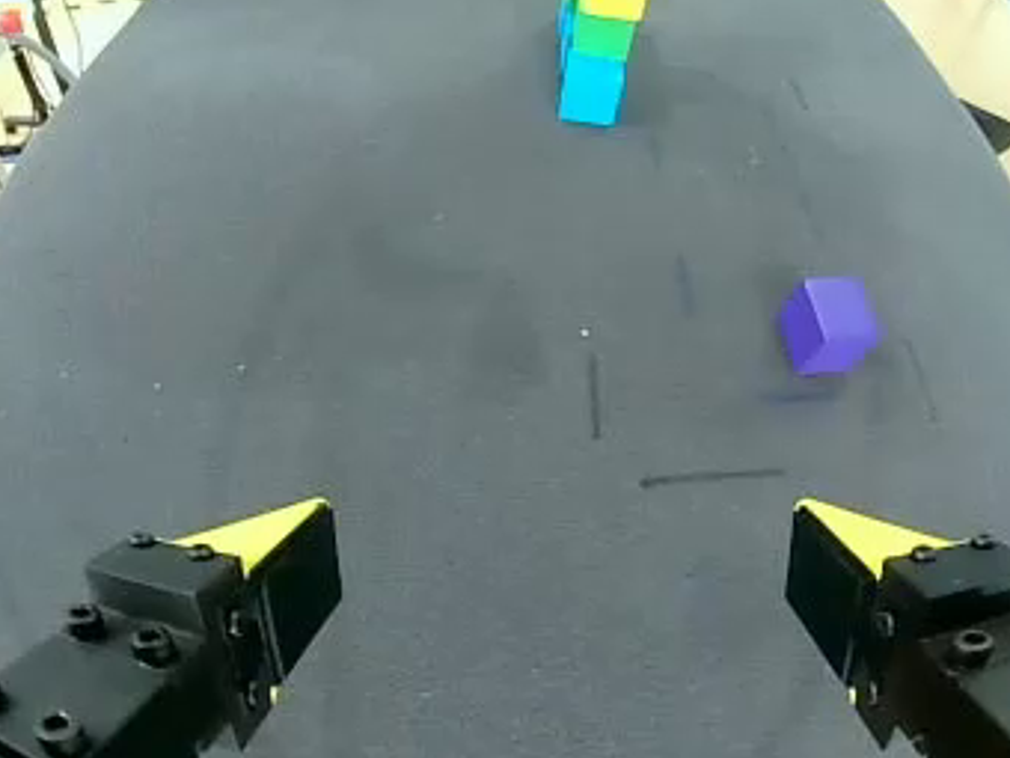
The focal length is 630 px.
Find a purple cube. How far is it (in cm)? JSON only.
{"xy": [827, 319], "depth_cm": 24.2}
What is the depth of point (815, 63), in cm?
42.2
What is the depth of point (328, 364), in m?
0.223
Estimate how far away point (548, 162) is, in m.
0.308
